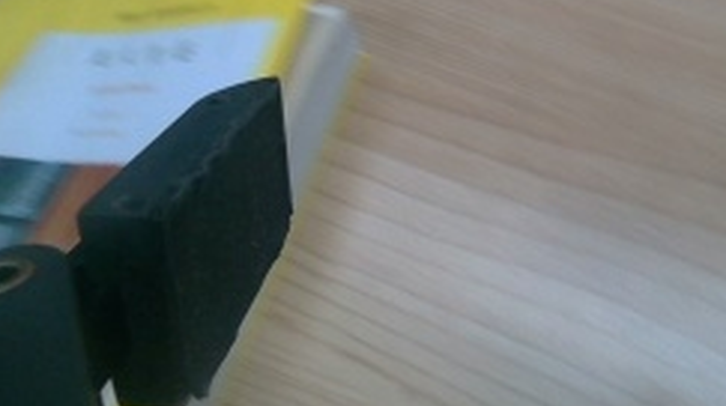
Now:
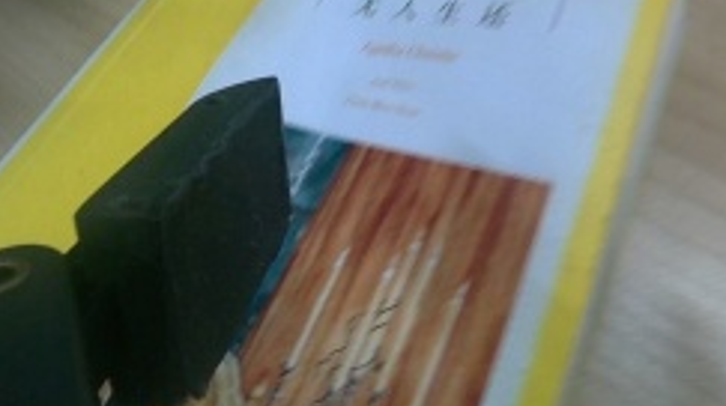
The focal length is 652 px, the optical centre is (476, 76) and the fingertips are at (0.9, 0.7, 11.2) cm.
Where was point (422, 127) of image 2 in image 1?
[126, 143]
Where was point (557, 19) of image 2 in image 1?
[229, 49]
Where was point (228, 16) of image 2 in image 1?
out of view
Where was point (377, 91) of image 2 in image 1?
[99, 122]
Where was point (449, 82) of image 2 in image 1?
[150, 107]
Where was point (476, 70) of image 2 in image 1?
[170, 95]
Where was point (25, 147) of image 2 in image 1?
out of view
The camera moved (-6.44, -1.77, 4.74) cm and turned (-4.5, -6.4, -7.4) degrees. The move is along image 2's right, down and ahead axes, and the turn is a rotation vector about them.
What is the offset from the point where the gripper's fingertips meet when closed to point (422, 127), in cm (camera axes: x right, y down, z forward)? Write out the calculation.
In image 1: (126, 143)
Lens distortion: small
With the camera's turn undone = (126, 143) rotated by (4.5, 6.4, 7.4) degrees = (213, 51)
Disparity in x = 213 − 422 = -209 px
Pixels from centre = 213 − 476 = -263 px
Depth = (focal length × move right − pixels from centre × move ahead) / disparity = (652 × (-6.44) − (-263) × 4.74) / (-209) = (-4198.88 − (-1246.62)) / (-209) = -2952.26 / (-209) = 14.1 cm
Right of the camera = (x − centre x) × depth / focal length = (422 − 476) × 14.1 / 652 = -1.2 cm
Down from the camera = (y − centre y) × depth / focal length = (127 − 76) × 14.1 / 652 = 1.1 cm
From the fingertips = (right, down, depth) − fingertips = (-1.2, 1.1, 14.1) − (0.9, 0.7, 11.2) = (-2.1, 0.4, 2.9) cm
Between the fingers? no
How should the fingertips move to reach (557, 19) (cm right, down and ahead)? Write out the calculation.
In image 1: (229, 49)
Lens distortion: small
With the camera's turn undone = (229, 49) rotated by (4.5, 6.4, 7.4) degrees = (316, -27)
Disparity in x = 316 − 557 = -241 px
Pixels from centre = 316 − 476 = -160 px
Depth = (focal length × move right − pixels from centre × move ahead) / disparity = (652 × (-6.44) − (-160) × 4.74) / (-241) = (-4198.88 − (-758.4)) / (-241) = -3440.48 / (-241) = 14.3 cm
Right of the camera = (x − centre x) × depth / focal length = (557 − 476) × 14.3 / 652 = 1.8 cm
Down from the camera = (y − centre y) × depth / focal length = (19 − 76) × 14.3 / 652 = -1.3 cm
From the fingertips = (right, down, depth) − fingertips = (1.8, -1.3, 14.3) − (0.9, 0.7, 11.2) = (0.9, -2.0, 3.1) cm
Between the fingers? no
